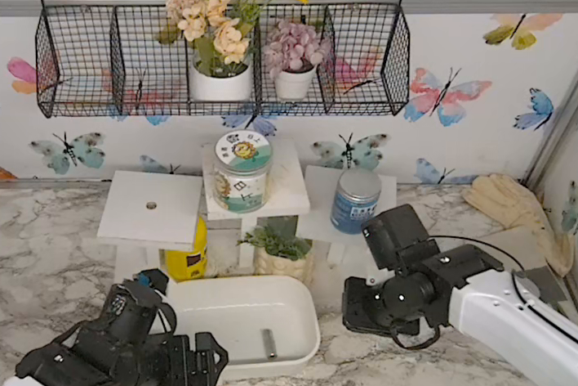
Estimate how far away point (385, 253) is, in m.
0.712
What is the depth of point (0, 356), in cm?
99.6
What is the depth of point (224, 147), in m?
0.840
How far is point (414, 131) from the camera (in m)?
1.173
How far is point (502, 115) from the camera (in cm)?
115.3
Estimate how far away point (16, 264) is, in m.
1.116
